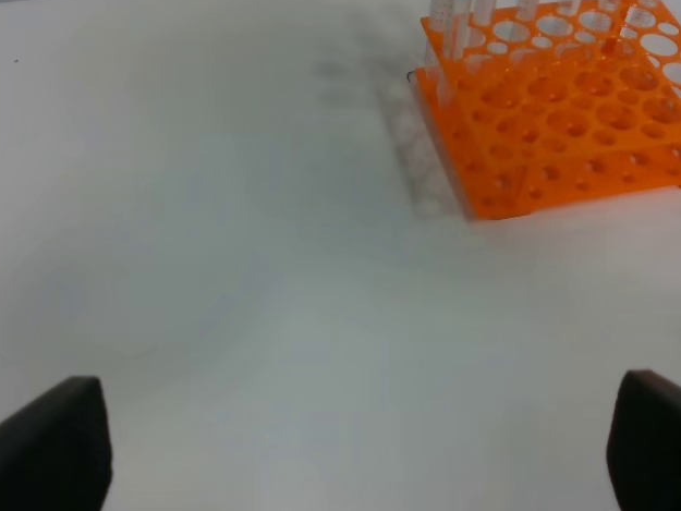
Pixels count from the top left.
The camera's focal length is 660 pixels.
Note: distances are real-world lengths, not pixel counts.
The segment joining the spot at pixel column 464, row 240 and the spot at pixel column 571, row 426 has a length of 13.6 cm.
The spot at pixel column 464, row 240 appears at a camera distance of 44.0 cm.
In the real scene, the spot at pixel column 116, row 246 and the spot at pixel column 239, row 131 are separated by 13.1 cm, point to point.
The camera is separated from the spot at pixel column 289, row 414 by 36.2 cm.
